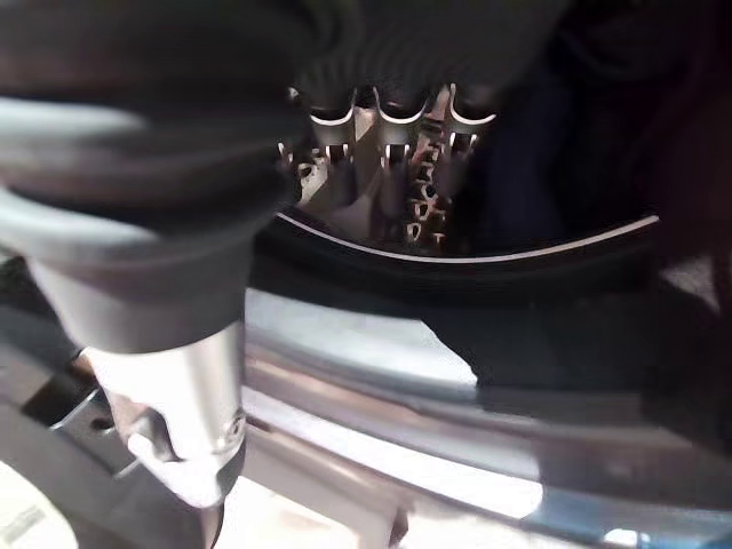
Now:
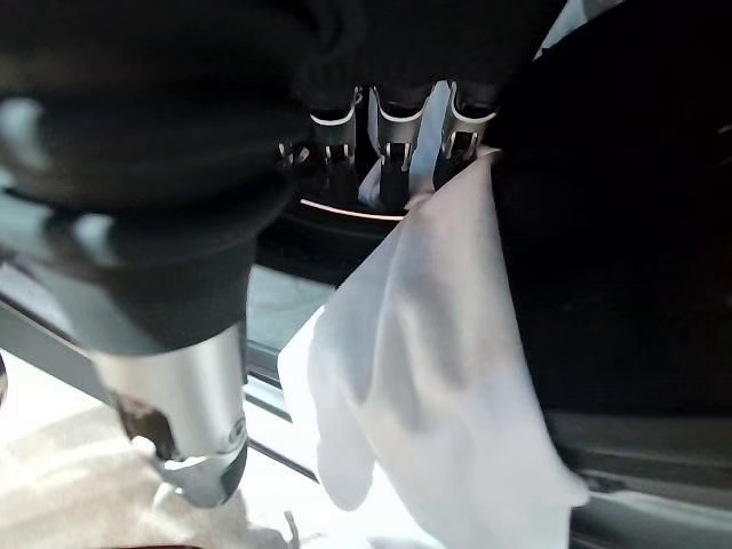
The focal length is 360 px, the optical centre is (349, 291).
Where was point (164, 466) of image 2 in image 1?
on the gripper
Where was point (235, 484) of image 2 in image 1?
on the gripper
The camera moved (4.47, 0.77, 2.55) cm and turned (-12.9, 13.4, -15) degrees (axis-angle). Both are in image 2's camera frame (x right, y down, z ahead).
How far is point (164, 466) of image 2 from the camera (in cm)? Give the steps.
In image 1: it moves with the camera, so can't triangulate
Depth ≈ 9.5 cm
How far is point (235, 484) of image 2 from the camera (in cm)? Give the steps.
In image 1: it moves with the camera, so can't triangulate
Depth ≈ 11.0 cm
